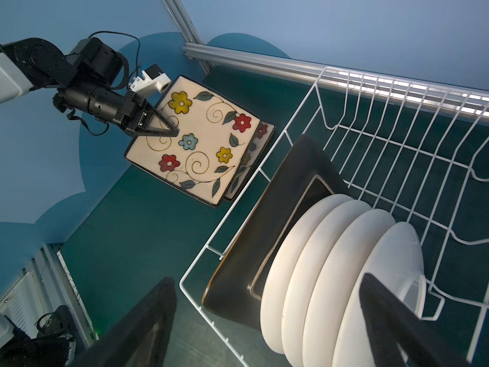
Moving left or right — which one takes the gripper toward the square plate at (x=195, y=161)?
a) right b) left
b

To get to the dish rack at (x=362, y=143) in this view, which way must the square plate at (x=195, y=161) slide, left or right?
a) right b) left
a

